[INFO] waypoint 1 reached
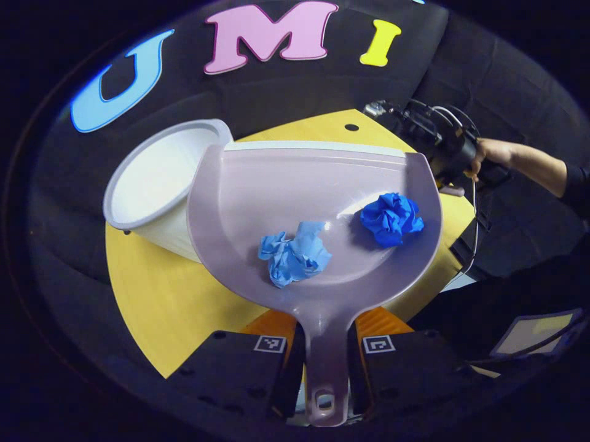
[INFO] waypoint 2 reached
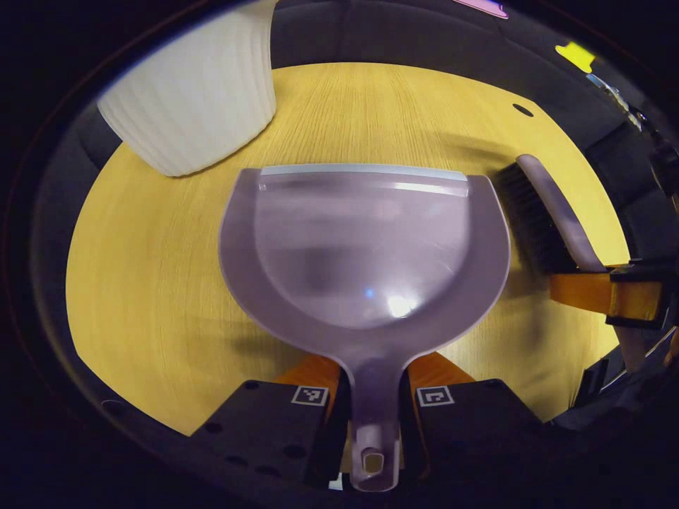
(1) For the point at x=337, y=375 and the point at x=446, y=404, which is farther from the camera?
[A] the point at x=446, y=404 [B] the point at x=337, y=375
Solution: [B] the point at x=337, y=375
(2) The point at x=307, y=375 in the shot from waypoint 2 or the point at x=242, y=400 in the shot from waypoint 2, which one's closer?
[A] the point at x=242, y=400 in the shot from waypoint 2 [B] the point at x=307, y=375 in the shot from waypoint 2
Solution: [A] the point at x=242, y=400 in the shot from waypoint 2
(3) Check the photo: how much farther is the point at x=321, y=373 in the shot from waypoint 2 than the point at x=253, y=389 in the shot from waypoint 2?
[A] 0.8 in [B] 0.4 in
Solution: [A] 0.8 in
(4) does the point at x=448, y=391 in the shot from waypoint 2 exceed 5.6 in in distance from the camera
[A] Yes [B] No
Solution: [B] No
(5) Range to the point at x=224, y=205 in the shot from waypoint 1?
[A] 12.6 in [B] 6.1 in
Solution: [B] 6.1 in
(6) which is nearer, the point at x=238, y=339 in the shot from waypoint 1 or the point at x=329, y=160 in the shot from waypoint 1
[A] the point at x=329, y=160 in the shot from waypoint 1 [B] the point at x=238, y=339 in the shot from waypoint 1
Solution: [B] the point at x=238, y=339 in the shot from waypoint 1
